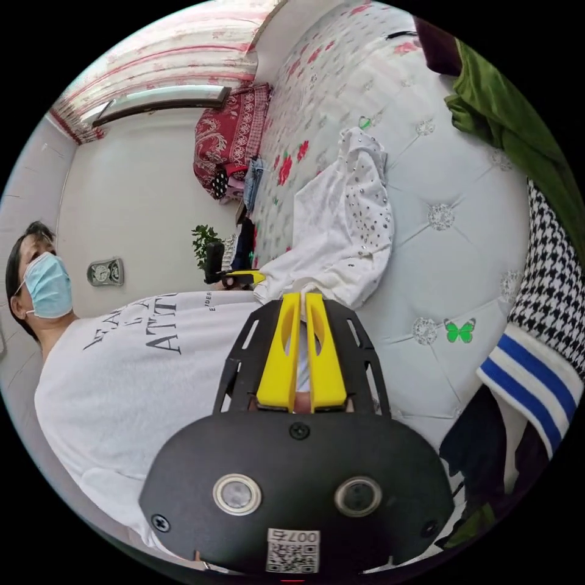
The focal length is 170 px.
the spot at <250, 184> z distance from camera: 121.9 centimetres.
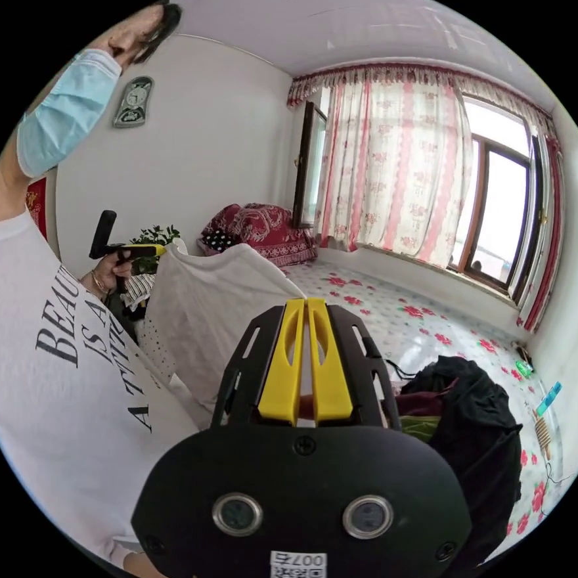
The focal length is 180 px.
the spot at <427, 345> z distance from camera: 119.5 centimetres.
